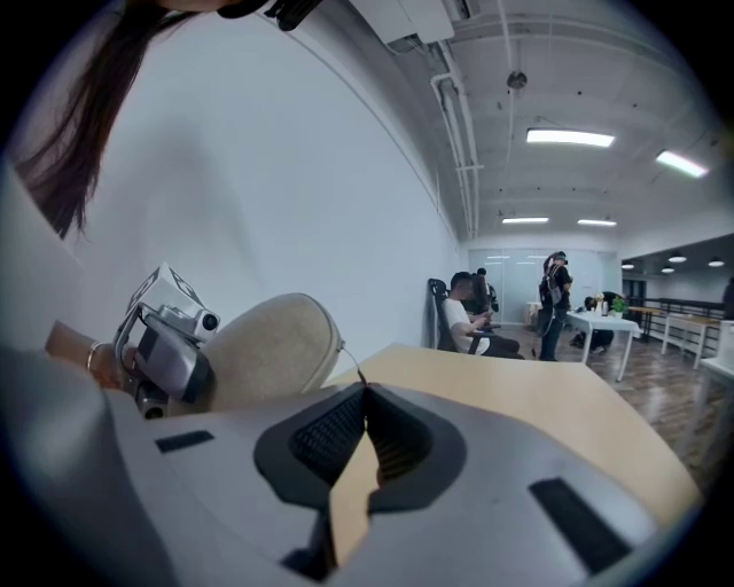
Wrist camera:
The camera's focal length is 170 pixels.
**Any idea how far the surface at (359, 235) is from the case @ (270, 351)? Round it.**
70 centimetres

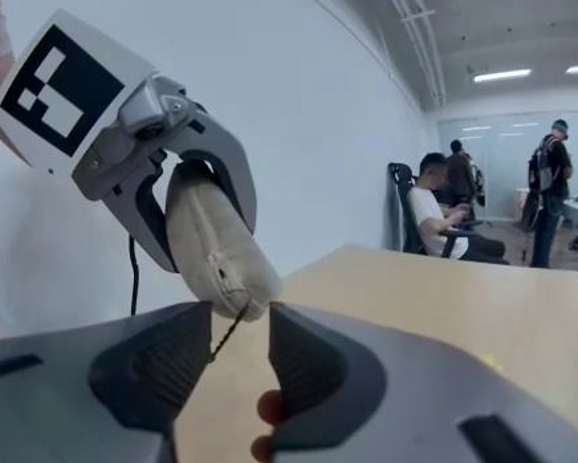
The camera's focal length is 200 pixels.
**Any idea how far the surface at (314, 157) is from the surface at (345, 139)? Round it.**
31 centimetres

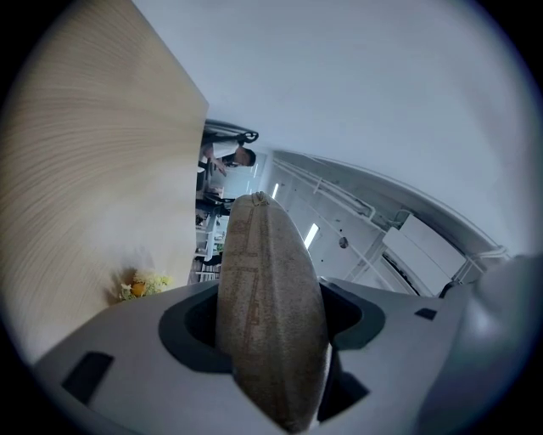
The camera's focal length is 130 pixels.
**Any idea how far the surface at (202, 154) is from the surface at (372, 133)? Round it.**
143 centimetres

